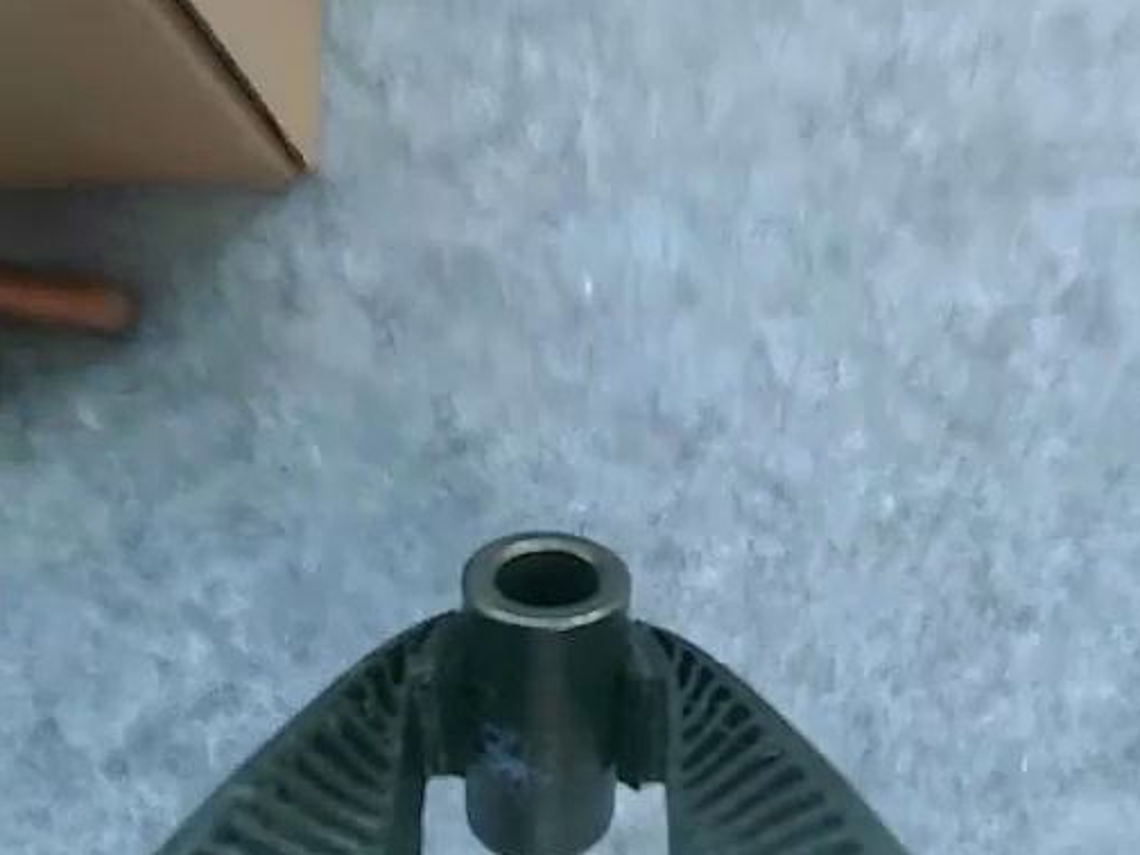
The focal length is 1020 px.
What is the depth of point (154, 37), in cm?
13.2
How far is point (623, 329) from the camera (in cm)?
17.6
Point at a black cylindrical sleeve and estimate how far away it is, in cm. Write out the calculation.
Pixel: (541, 709)
Opposite edges: (469, 697), (618, 697)
Apparent size = 618 - 469 = 149 px
Actual size ≈ 1.6 cm
Depth = focal length · actual size / apparent size = 1020 · 1.6 / 149 = 11.0 cm
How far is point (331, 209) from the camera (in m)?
0.181
